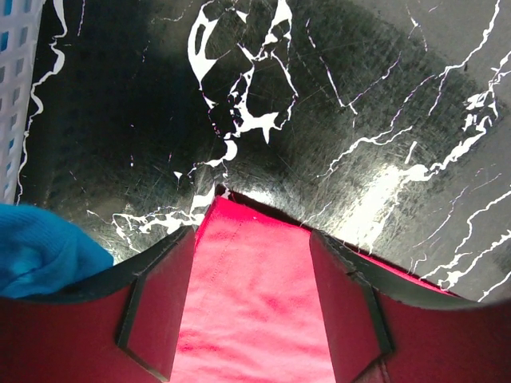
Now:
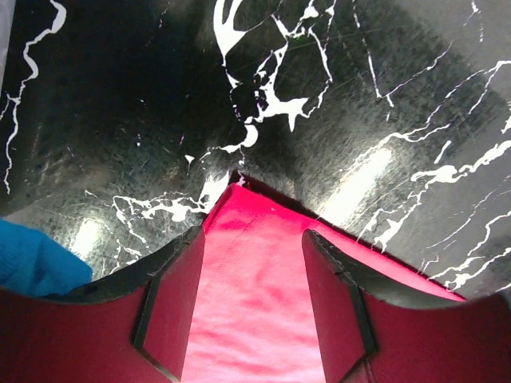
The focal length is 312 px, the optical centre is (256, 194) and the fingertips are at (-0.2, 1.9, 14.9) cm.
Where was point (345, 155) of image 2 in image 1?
[319, 161]
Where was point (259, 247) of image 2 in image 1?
[249, 256]
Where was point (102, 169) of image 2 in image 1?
[101, 189]
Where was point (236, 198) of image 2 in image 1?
[220, 209]
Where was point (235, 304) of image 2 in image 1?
[233, 315]
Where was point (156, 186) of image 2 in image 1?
[150, 202]
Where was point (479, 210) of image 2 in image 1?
[457, 206]
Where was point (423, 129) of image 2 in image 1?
[388, 132]
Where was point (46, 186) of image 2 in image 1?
[52, 208]
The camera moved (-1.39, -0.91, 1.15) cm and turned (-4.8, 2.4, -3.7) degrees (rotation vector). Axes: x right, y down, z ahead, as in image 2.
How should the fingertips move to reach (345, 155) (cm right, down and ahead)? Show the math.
In image 1: (319, 161)
Lens distortion: small
Corrected for the turn = (319, 161) rotated by (4.8, -2.4, 3.7) degrees = (309, 138)
Parallax in x = 309 - 345 = -36 px
Pixels from centre = 309 - 256 = 53 px
Depth = (focal length * move right - pixels from centre * move ahead) / parallax = (312 * (-1.39) - 53 * 1.15) / (-36) = (-433.68 - 60.95) / (-36) = -494.63 / (-36) = 13.7 cm
Right of the camera = (x - centre x) * depth / focal length = (345 - 256) * 13.7 / 312 = 3.9 cm
Down from the camera = (y - centre y) * depth / focal length = (155 - 194) * 13.7 / 312 = -1.7 cm
Offset = (right, down, depth) - fingertips = (3.9, -1.7, 13.7) - (-0.2, 1.9, 14.9) = (4.1, -3.6, -1.2) cm
Would closing now pinch that exact spot? no
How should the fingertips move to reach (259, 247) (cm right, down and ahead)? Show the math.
In image 1: (249, 256)
Lens distortion: small
Corrected for the turn = (249, 256) rotated by (4.8, -2.4, 3.7) degrees = (233, 228)
Parallax in x = 233 - 259 = -26 px
Pixels from centre = 233 - 256 = -23 px
Depth = (focal length * move right - pixels from centre * move ahead) / parallax = (312 * (-1.39) - (-23) * 1.15) / (-26) = (-433.68 - (-26.45)) / (-26) = -407.23 / (-26) = 15.7 cm
Right of the camera = (x - centre x) * depth / focal length = (259 - 256) * 15.7 / 312 = 0.2 cm
Down from the camera = (y - centre y) * depth / focal length = (247 - 194) * 15.7 / 312 = 2.7 cm
Offset = (right, down, depth) - fingertips = (0.2, 2.7, 15.7) - (-0.2, 1.9, 14.9) = (0.4, 0.8, 0.8) cm
Would closing now pinch that exact spot? maybe
